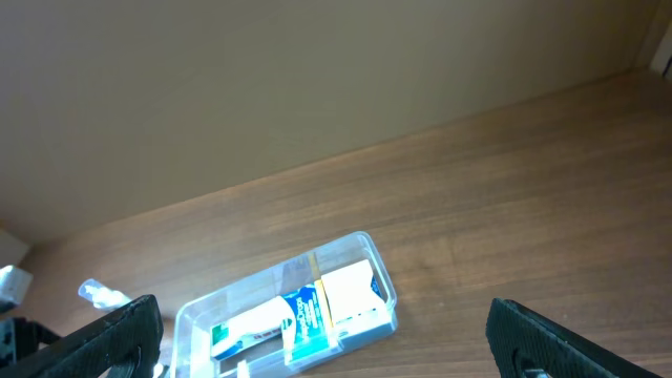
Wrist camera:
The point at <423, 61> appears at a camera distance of 65 cm.
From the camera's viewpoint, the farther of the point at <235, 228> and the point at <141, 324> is the point at <235, 228>.
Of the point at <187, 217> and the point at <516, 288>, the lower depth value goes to the point at <516, 288>.
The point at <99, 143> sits 74 cm from the camera.
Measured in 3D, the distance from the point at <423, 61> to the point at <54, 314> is 95 cm.
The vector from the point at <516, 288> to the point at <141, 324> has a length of 51 cm.
